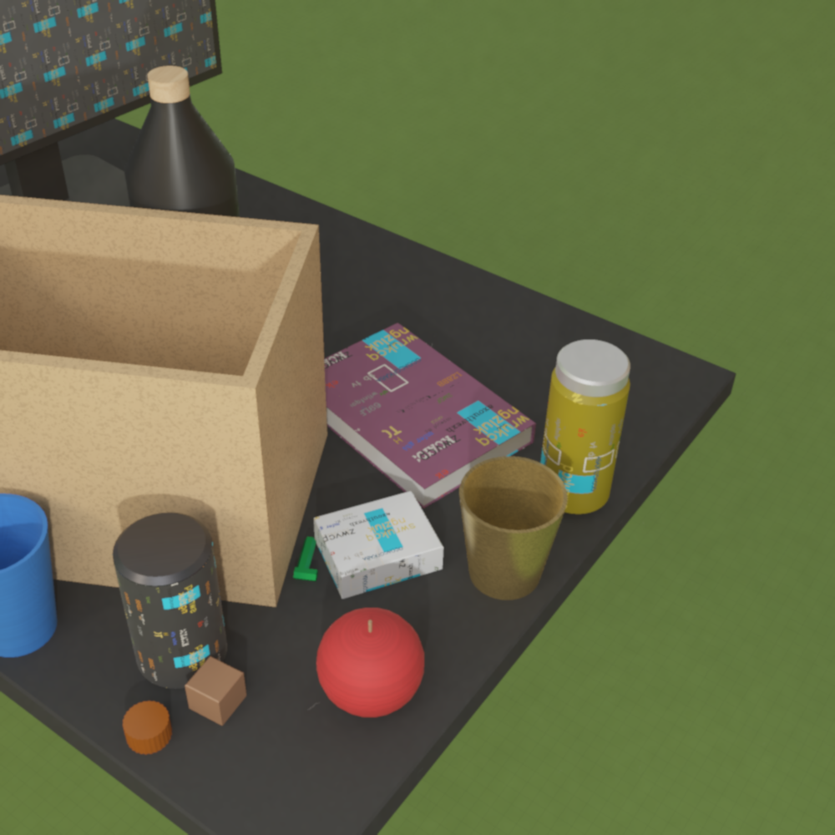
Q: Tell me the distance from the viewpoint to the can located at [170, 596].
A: Around 75.2 cm.
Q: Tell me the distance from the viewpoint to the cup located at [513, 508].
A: Around 90.7 cm.
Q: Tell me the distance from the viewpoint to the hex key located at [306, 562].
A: Around 90.5 cm.
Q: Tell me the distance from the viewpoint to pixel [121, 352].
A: Around 98.6 cm.
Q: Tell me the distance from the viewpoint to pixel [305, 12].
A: Around 360.1 cm.
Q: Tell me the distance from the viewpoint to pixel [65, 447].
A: Around 79.8 cm.
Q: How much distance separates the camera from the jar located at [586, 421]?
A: Its depth is about 88.7 cm.
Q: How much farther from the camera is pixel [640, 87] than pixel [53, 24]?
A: It's 207.1 cm deeper.
